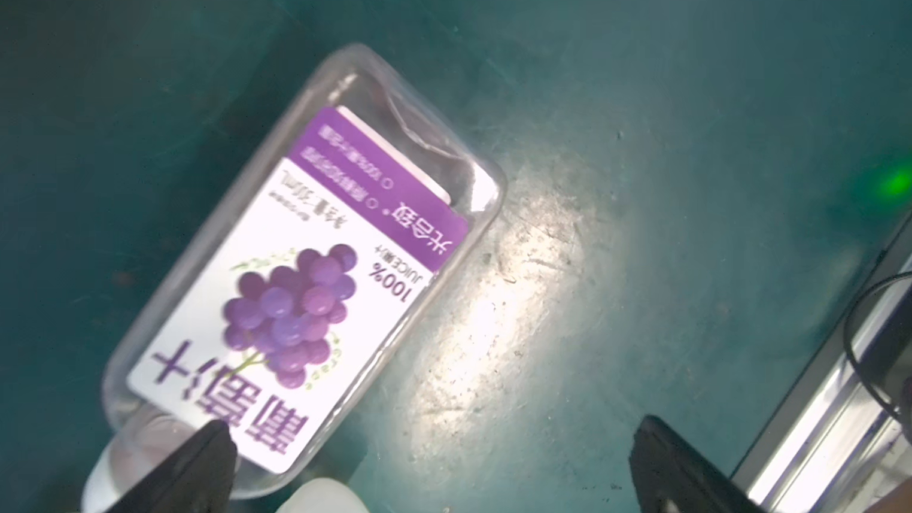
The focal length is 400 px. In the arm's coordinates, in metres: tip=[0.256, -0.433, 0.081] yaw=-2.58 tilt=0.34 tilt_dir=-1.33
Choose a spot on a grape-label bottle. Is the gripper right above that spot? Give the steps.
Grape-label bottle: at (300, 269)
Where the gripper would land: (409, 308)
Error right in the picture ~ -0.034 m
Error up in the picture ~ 0.029 m
Picture right, in the arm's axes = (cos(yaw), sin(yaw)) = (cos(-2.58), sin(-2.58)) = (-0.846, -0.533)
Picture up, in the arm's axes = (-sin(yaw), cos(yaw)) = (0.533, -0.846)
Move = error right * picture right + error up * picture up = -0.034 * (-0.846, -0.533) + 0.029 * (0.533, -0.846) = (0.044, -0.006) m
New position = tip + move = (0.256, -0.433) + (0.044, -0.006) = (0.300, -0.439) m
Length of the move = sqrt(0.044**2 + (-0.006)**2) = 0.044 m
Lined up (within 0.02 m)? 0.044 >= 0.02, so no
